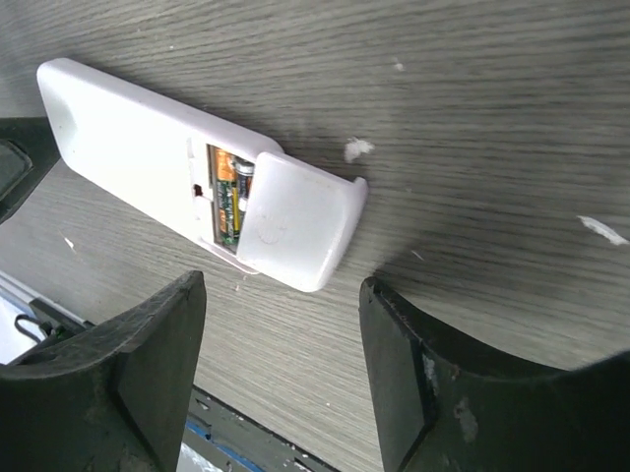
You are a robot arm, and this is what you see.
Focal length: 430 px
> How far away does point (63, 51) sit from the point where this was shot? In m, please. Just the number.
0.193
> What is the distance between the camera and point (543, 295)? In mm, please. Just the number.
116
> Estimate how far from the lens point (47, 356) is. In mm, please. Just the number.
75
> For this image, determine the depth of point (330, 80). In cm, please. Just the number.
12.1
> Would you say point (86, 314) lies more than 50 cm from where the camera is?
No
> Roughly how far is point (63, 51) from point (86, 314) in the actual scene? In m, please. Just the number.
0.272
